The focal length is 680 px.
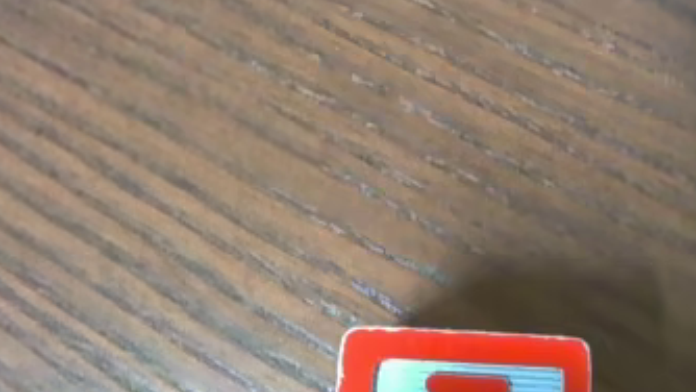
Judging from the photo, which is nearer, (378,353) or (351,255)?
(378,353)

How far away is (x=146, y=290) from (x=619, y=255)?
8.0 cm

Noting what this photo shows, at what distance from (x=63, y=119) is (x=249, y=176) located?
0.04 metres

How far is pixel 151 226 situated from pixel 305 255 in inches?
1.11

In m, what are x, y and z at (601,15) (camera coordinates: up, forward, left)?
(0.032, 0.117, -0.045)

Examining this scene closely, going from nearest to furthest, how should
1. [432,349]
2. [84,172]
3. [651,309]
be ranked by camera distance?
1. [432,349]
2. [651,309]
3. [84,172]

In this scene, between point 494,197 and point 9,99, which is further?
point 9,99

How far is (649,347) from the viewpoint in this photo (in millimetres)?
102

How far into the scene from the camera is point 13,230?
0.13 m

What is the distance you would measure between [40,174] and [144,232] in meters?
0.02

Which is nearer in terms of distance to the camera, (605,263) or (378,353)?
(378,353)

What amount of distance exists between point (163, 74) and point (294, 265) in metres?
0.04

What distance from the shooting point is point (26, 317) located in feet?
0.41

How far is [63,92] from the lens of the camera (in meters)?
0.13

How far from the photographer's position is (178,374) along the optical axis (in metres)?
0.12

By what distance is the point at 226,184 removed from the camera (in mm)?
123

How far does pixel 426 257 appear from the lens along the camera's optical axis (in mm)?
113

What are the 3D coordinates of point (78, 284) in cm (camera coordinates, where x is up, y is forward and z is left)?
(-1.6, 12.4, 4.6)

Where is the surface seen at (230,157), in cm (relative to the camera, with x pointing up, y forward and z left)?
(0.7, 12.4, 2.0)

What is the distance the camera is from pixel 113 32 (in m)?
0.14

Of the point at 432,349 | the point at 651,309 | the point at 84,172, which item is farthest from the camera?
the point at 84,172

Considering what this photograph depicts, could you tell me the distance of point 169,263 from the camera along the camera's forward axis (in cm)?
12.2

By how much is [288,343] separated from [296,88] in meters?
0.04
